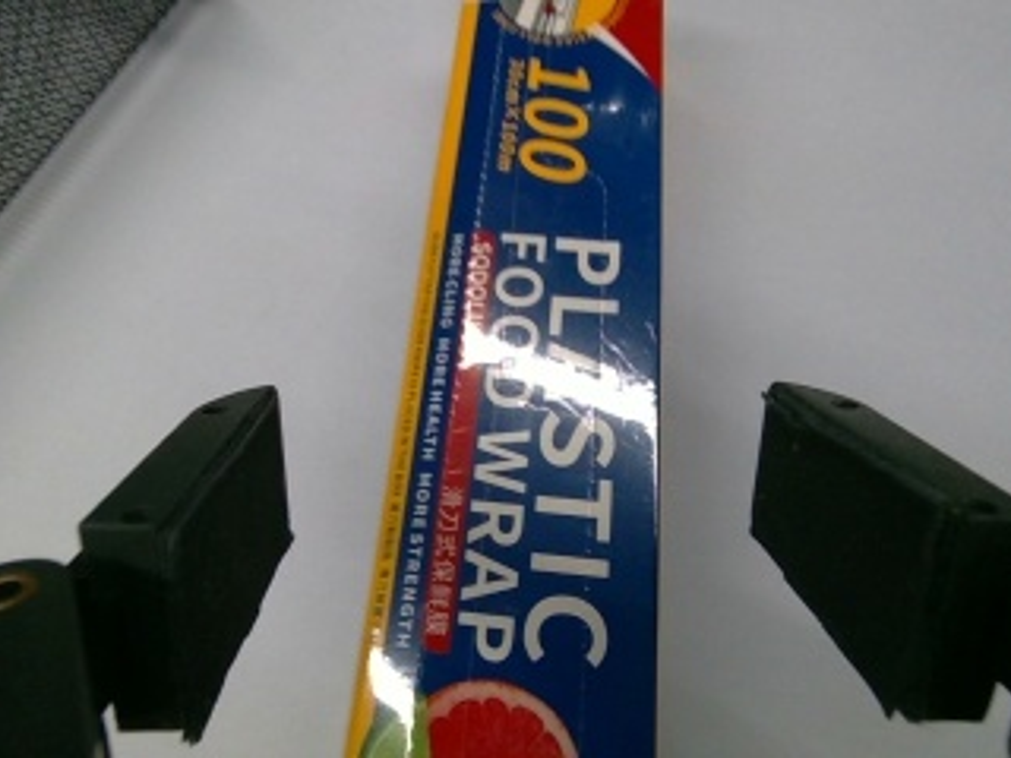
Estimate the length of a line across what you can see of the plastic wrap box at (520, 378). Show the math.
Actual span ~ 5.0 cm
Edge pixels: (407, 377), (659, 380)
Apparent span = sqrt((659 - 407)**2 + (380 - 377)**2) = 252 px
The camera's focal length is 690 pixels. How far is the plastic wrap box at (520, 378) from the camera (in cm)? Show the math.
Distance from the camera = focal length * actual span / apparent span = 690 * 5.0 / 252 = 13.7 cm
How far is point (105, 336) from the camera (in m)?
0.216
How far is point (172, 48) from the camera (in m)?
0.259
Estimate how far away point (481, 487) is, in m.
0.129
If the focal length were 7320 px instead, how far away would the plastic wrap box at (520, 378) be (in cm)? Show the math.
Distance from the camera = focal length * actual span / apparent span = 7320 * 5.0 / 252 = 145.2 cm
